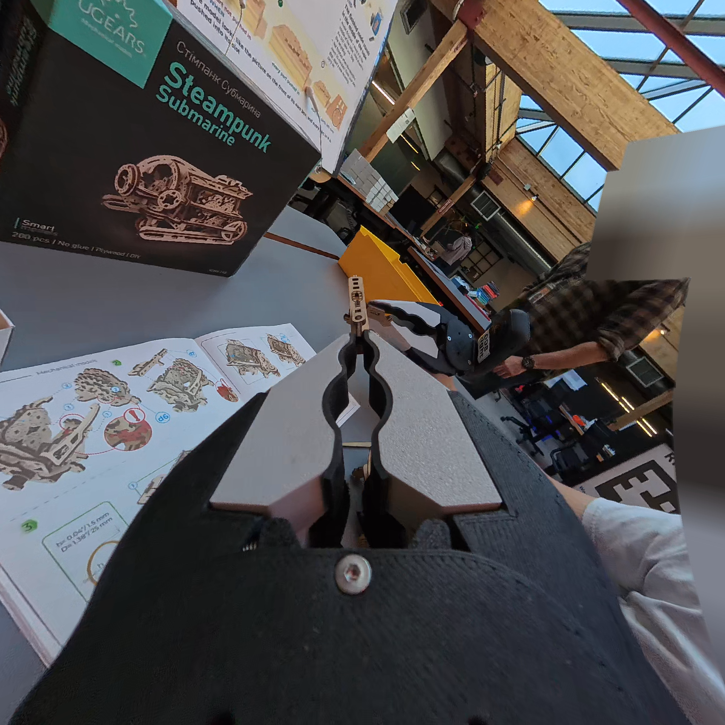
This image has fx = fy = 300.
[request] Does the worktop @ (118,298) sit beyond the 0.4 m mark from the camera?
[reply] no
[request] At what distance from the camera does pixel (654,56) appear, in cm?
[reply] It's roughly 437.3 cm from the lens.
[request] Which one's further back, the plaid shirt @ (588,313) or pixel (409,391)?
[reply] That would be the plaid shirt @ (588,313).
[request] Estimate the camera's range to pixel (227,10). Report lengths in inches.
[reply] 11.4 in, roughly.
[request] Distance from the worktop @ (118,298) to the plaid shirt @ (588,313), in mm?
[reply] I get 1527 mm.
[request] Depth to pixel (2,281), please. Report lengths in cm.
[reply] Maybe 18.3 cm.
